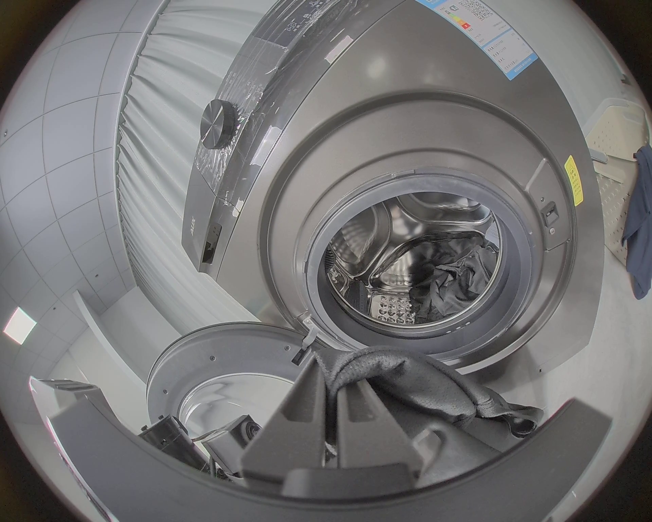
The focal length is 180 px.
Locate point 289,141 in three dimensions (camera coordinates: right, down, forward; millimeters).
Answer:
(-37, -117, 152)

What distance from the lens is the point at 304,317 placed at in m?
0.319

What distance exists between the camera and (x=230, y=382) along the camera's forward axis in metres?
0.240

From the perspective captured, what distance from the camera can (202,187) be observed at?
0.698 ft

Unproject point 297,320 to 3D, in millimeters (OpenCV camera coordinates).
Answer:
(-57, 116, 329)

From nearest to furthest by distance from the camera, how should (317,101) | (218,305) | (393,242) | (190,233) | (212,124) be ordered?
(317,101) → (212,124) → (190,233) → (393,242) → (218,305)

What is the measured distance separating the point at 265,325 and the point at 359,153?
29.3 cm

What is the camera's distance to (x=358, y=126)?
13.6 centimetres

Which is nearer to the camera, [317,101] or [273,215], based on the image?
[317,101]

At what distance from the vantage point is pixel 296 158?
0.543ft

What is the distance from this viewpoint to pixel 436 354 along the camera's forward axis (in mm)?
264

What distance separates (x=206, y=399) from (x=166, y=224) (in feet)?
5.071

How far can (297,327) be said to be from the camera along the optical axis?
1.085 ft

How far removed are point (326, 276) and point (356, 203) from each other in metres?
0.147

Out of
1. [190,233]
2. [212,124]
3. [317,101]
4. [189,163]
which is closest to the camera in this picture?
[317,101]

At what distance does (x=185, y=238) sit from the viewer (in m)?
0.303

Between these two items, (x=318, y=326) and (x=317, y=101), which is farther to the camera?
(x=318, y=326)

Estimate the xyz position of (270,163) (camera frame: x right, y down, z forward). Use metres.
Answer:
(-0.060, -0.104, 0.169)

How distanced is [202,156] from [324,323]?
320mm

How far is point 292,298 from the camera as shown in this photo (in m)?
0.299

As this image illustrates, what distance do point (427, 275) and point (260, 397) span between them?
556mm

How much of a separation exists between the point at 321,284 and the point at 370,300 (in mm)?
363
